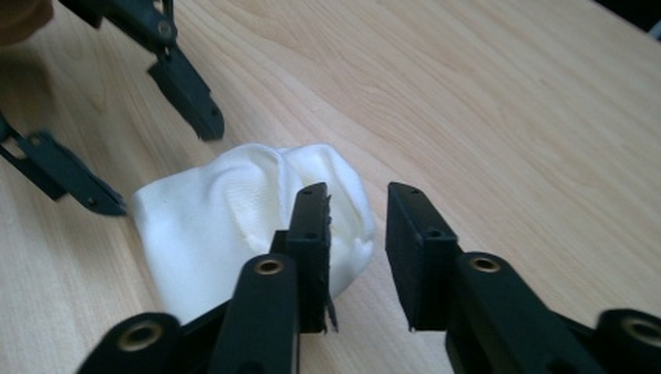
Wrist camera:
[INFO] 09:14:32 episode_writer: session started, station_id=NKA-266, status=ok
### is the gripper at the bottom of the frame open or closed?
Open, with a gap between the jaws.

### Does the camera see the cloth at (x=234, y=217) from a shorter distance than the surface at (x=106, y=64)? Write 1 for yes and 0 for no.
1

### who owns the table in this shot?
Can't tell from the photo.

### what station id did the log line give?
The log line gives the station id as NKA-266.

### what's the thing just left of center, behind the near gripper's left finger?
It's a crumpled or folded piece of white fabric.

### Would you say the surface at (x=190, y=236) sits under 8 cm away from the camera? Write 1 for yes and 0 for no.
0

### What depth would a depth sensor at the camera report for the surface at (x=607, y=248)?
19.1 cm

